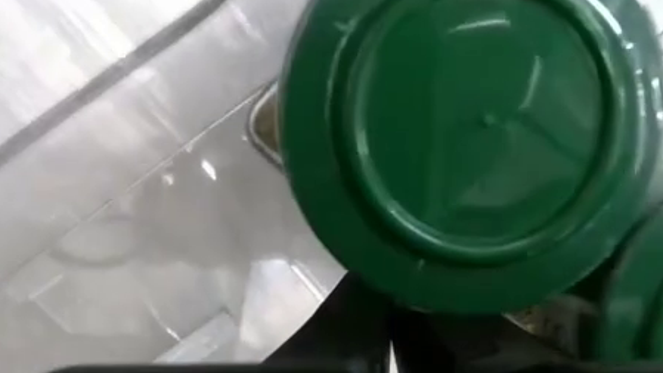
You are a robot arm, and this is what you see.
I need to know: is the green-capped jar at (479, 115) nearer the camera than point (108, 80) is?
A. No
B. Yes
B
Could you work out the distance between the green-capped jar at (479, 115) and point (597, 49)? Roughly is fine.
2 cm.
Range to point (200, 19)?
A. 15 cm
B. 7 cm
A
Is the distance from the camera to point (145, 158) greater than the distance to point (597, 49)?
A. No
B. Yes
B
